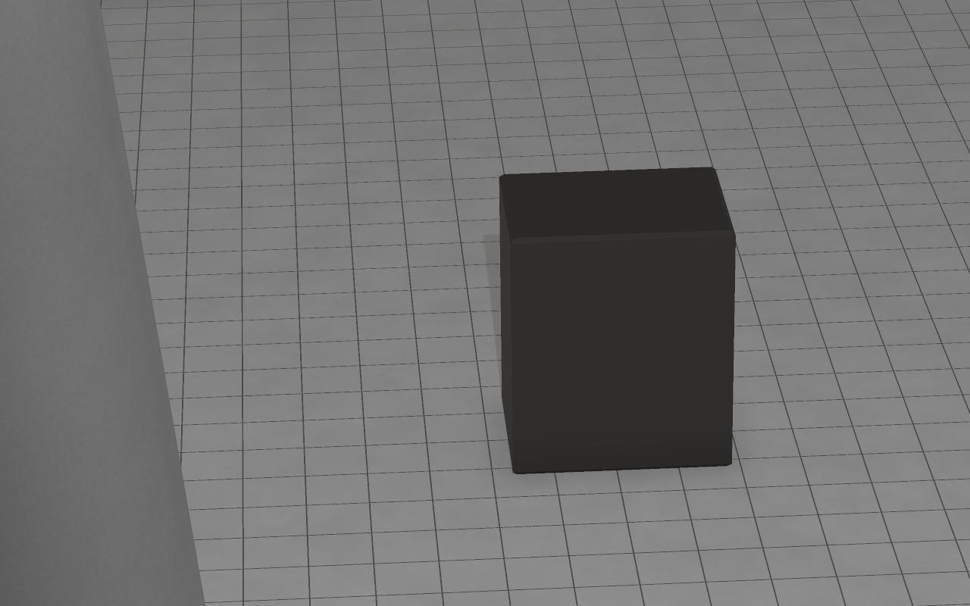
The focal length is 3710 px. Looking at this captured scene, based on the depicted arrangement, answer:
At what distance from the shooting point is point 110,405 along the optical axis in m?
0.593

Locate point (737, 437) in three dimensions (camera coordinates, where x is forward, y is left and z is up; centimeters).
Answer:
(330.6, -22.5, -12.0)

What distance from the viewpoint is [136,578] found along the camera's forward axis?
60.8cm

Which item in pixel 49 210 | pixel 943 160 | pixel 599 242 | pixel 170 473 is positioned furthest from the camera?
pixel 943 160

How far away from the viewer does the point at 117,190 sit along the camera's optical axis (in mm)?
588

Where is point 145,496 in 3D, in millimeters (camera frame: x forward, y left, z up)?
(607, 56, -32)

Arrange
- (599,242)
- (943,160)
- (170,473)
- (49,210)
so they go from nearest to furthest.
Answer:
(49,210), (170,473), (599,242), (943,160)

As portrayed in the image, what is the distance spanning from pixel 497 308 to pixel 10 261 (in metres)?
2.992

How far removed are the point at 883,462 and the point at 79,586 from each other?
2.694 meters

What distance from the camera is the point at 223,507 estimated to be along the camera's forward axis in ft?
10.494

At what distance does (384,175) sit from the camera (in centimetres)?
386.1

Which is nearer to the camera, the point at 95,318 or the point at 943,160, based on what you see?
the point at 95,318

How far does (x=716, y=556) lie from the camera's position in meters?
3.108

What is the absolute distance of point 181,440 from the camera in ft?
10.875

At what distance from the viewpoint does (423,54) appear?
417.9cm

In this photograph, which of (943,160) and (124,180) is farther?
(943,160)

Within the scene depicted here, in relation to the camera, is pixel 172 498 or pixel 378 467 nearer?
pixel 172 498

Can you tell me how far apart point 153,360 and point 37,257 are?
0.044 meters

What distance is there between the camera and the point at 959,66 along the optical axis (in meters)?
4.123

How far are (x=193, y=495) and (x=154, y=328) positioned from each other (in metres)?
2.616

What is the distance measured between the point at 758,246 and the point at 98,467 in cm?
311.0

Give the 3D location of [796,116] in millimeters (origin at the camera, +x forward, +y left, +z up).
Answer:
(3995, -335, 201)

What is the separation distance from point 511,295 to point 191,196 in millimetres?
731
